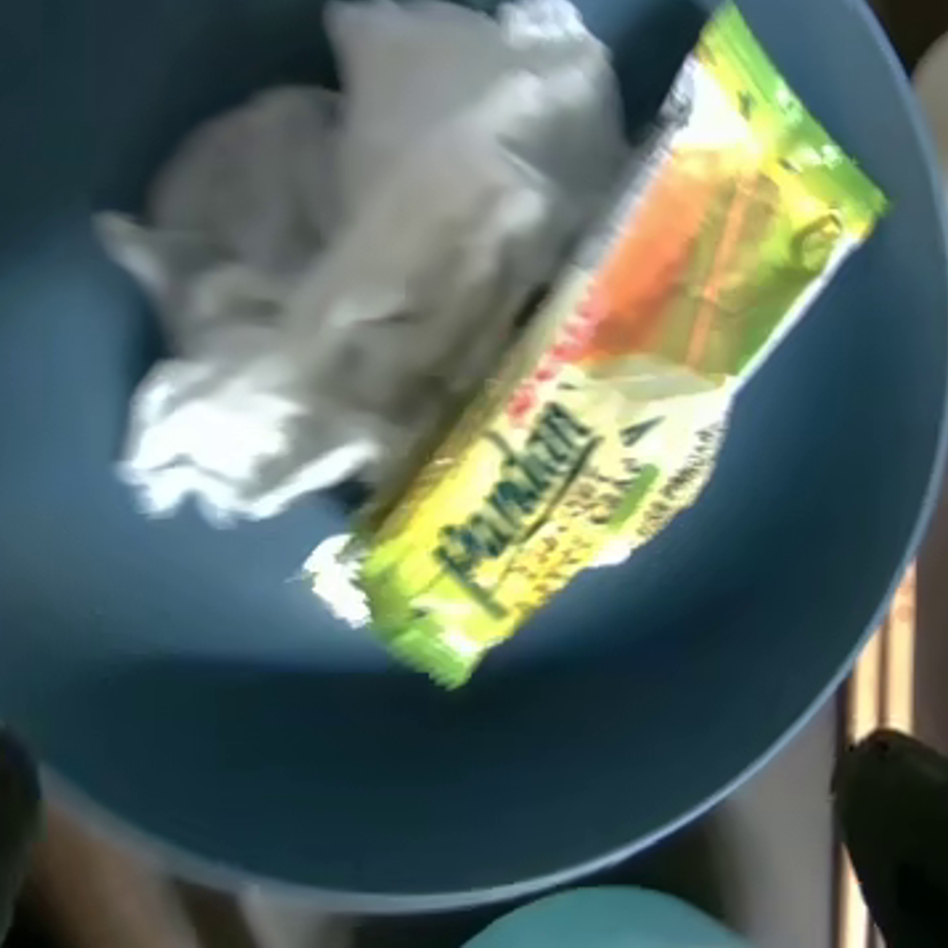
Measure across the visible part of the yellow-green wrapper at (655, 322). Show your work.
Actual size ≈ 13.2 cm
Endpoints: (404, 660), (809, 117)
Apparent size = √((809 - 404)² + (660 - 117)²) = 677 px
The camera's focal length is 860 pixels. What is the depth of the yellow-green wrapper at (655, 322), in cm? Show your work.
Distance = focal length × actual size / apparent size = 860 × 13.2 / 677 = 16.8 cm
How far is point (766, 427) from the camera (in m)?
0.194
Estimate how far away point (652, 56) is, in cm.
17.6
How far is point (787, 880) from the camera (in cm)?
22.8
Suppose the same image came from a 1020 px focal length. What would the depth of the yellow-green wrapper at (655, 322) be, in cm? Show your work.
Distance = focal length × actual size / apparent size = 1020 × 13.2 / 677 = 19.9 cm
